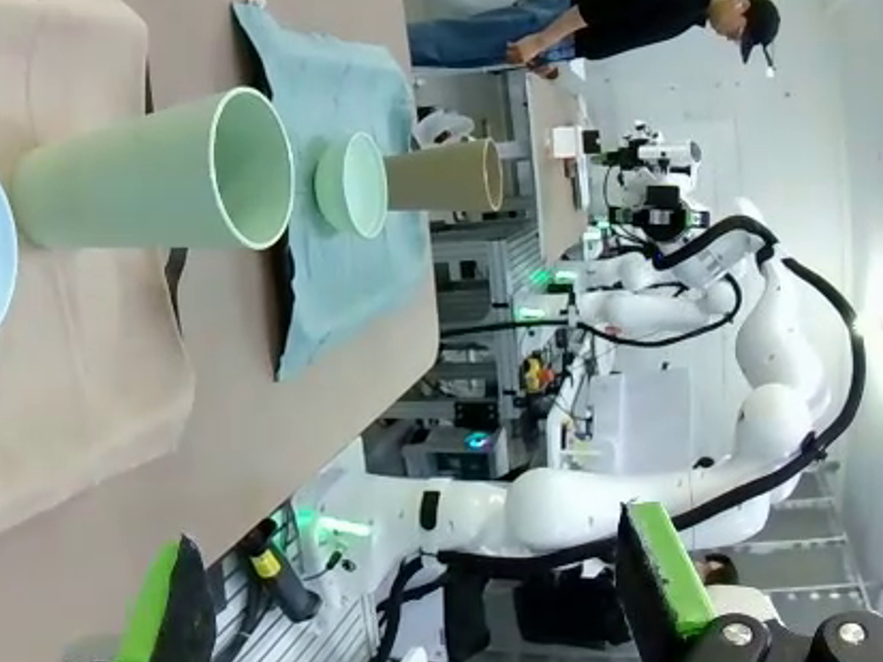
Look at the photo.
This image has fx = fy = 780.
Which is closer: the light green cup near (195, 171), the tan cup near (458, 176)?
The light green cup
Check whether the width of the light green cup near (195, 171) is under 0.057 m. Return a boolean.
False
